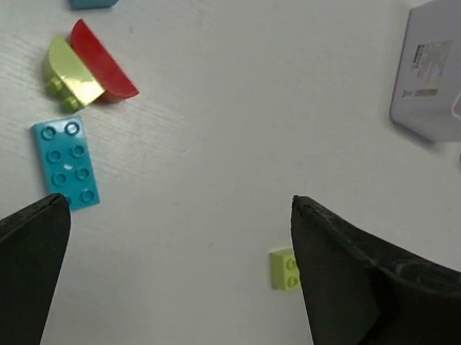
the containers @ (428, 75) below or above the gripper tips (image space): Above
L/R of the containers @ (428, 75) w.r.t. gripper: Right
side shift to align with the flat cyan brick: Left: 0.082m
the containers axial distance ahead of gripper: 0.261m
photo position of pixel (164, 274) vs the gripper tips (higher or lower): Lower
